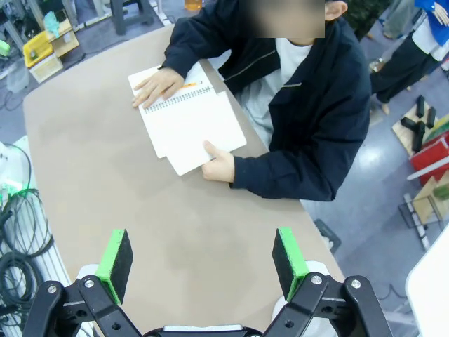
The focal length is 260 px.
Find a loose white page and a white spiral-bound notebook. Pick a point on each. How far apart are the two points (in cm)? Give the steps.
Loose white page: at (200, 137), depth ≈ 63.9 cm
White spiral-bound notebook: at (176, 113), depth ≈ 65.2 cm
Offset in the image plane ≈ 9.4 cm
Depth offset = 65.2 - 63.9 = 1.3 cm
Total distance = √(offset in the image plane² + depth offset²) = √(9.4² + 1.3²) = 9.5 cm
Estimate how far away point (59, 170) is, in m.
0.58
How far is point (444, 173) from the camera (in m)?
1.38
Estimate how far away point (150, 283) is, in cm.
52.7
